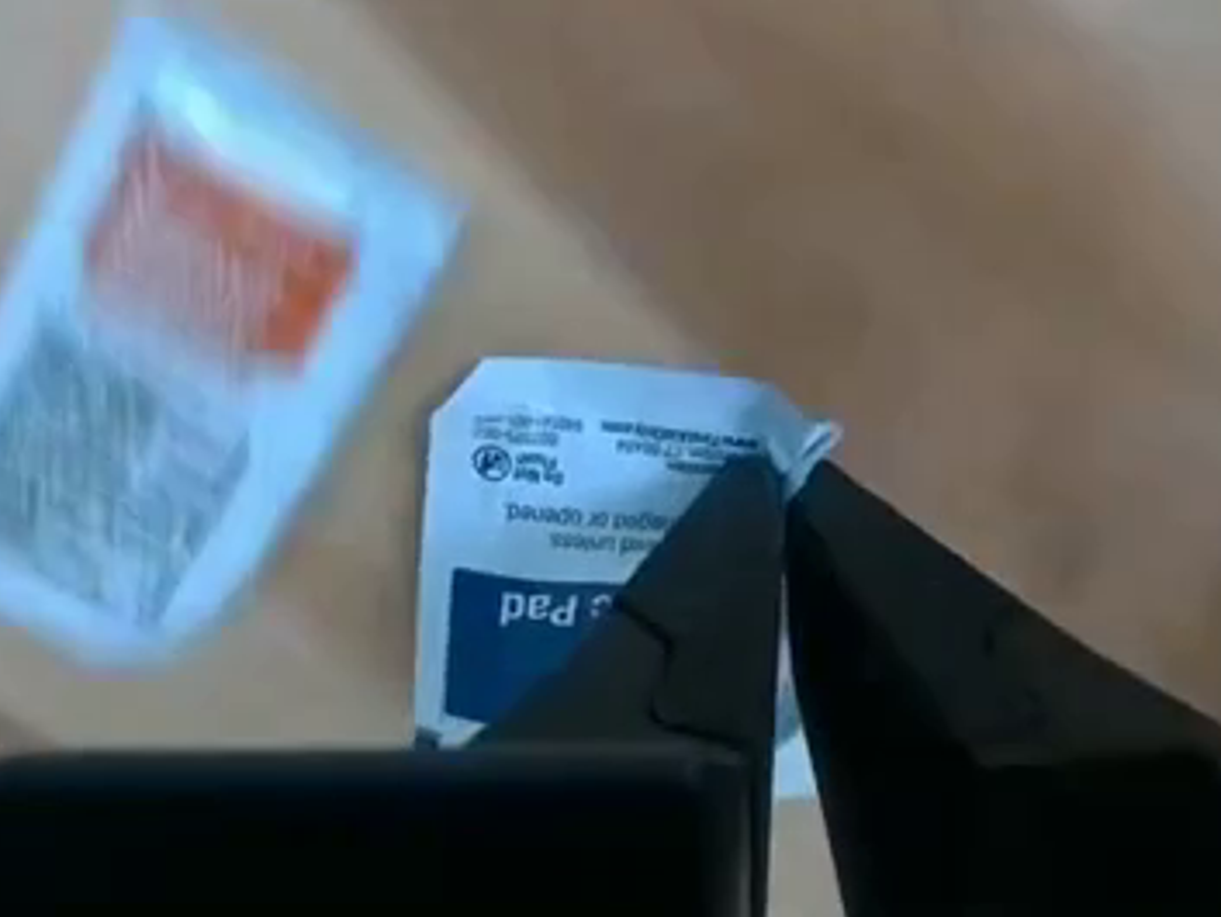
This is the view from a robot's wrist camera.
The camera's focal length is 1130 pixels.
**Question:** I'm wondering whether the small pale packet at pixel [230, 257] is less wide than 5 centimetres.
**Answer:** Yes.

